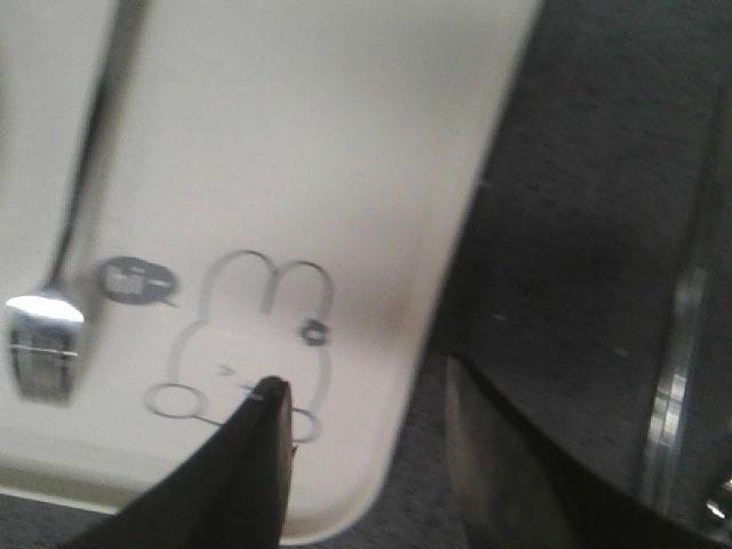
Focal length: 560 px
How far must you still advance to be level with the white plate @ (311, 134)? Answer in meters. Roughly 0.118 meters.
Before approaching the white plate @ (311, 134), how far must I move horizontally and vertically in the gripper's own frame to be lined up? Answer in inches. 0.9 inches left, 1.6 inches up.
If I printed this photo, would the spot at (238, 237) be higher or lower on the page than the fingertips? Higher.
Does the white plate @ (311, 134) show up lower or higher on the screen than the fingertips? Higher.
